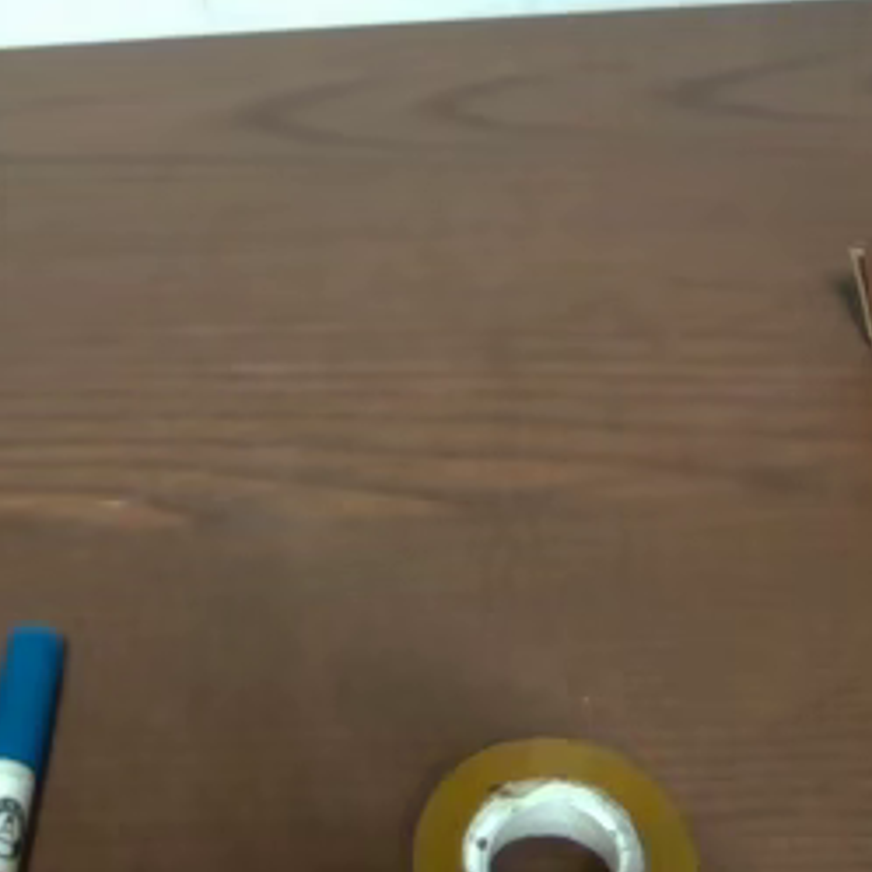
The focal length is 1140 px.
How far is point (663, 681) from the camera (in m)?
0.280
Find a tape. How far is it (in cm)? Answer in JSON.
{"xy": [534, 786], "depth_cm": 23.9}
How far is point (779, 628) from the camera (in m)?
0.290
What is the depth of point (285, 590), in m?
0.310
